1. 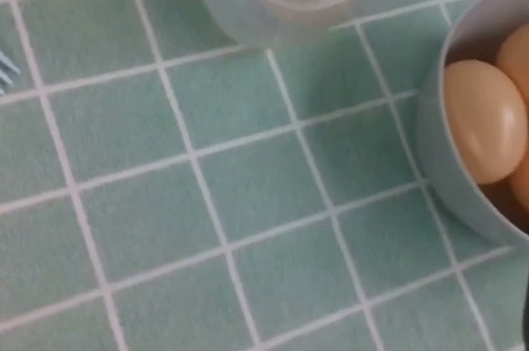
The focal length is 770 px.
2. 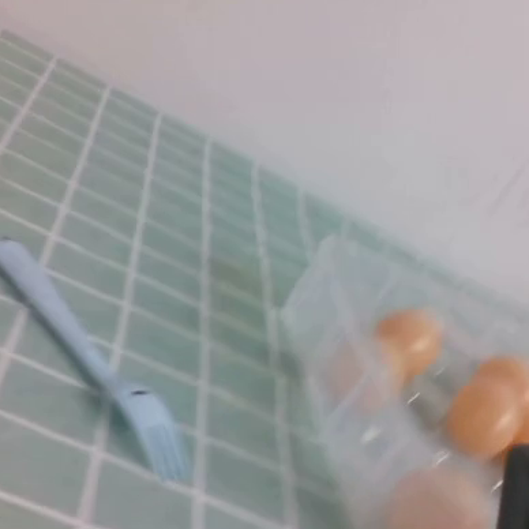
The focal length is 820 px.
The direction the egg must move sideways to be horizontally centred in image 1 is left.
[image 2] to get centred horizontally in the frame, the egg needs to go left.
